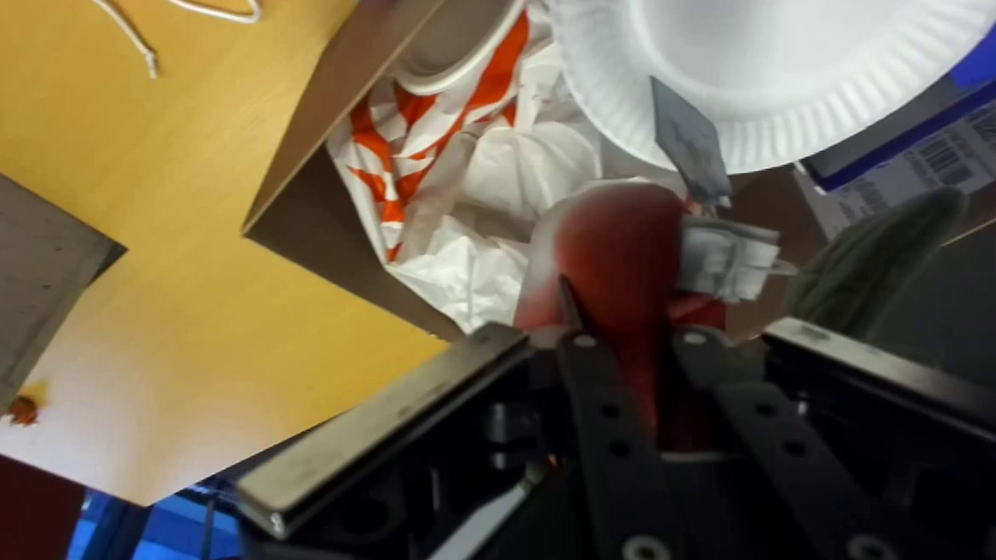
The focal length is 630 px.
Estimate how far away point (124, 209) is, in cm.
77.4
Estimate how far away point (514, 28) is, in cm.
41.0
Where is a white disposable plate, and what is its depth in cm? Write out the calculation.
Pixel: (798, 33)
Endpoints: (561, 57), (962, 57)
Size in pixels = 962 − 561 = 401 px
Actual size ≈ 20.5 cm
Depth = focal length × actual size / size in pixels = 630 × 20.5 / 401 = 32.2 cm
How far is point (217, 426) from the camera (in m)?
1.175
